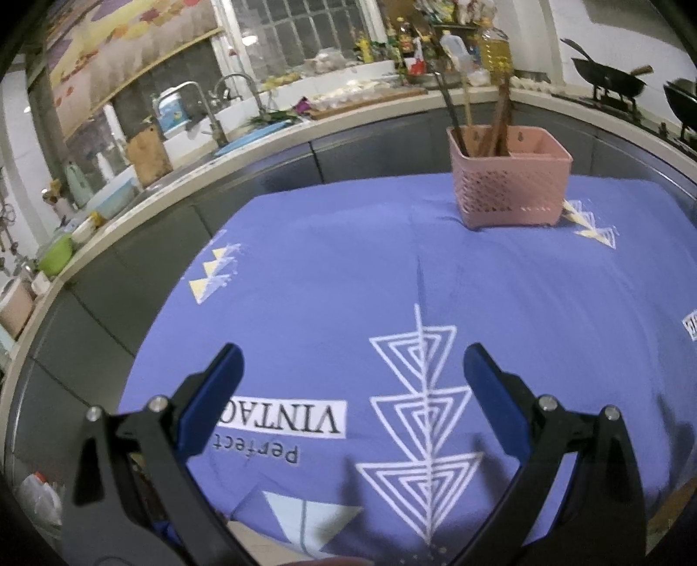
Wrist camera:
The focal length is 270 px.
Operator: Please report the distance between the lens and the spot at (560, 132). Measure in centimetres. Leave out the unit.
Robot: 57.6
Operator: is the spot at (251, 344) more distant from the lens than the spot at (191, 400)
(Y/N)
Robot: Y.
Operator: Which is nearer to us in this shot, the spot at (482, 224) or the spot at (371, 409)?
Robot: spot at (371, 409)
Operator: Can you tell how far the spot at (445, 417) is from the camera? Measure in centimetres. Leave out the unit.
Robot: 19.1
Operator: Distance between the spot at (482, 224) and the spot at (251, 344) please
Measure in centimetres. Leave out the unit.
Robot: 32.9
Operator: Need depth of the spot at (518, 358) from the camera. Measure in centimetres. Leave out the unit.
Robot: 20.5
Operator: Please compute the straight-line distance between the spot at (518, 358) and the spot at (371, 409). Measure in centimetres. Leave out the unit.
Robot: 14.1
